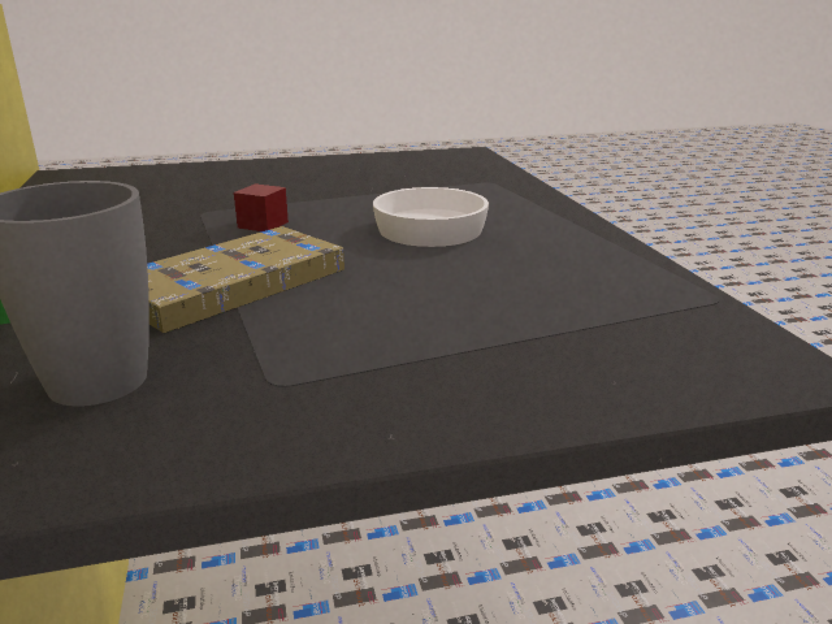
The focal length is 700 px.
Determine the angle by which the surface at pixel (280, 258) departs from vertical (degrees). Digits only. 90
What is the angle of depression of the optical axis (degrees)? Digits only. 25
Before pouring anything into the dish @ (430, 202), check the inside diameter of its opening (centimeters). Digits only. 12
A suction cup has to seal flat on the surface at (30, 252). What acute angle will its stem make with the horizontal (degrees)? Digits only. 2
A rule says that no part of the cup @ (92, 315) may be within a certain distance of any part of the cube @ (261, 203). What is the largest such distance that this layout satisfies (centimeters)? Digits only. 29
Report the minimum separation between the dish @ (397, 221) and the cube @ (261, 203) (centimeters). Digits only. 11
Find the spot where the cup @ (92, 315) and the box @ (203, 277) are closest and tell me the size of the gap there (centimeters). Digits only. 4
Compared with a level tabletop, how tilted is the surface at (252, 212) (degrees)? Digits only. 90
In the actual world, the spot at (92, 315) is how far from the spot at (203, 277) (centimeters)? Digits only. 18
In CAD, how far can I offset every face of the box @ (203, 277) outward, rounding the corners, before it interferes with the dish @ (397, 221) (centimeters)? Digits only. 9
